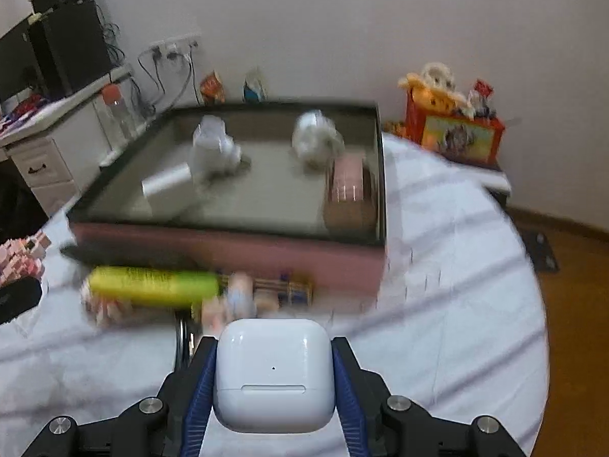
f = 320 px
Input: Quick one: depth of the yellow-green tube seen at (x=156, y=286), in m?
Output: 0.217 meters or so.
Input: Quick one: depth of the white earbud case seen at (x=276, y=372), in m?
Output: 0.099 meters or so.
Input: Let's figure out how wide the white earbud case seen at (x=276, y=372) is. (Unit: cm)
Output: Looks like 4.0 centimeters.
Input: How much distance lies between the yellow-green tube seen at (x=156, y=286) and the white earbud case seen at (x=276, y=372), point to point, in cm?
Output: Estimated: 14.7 centimeters.
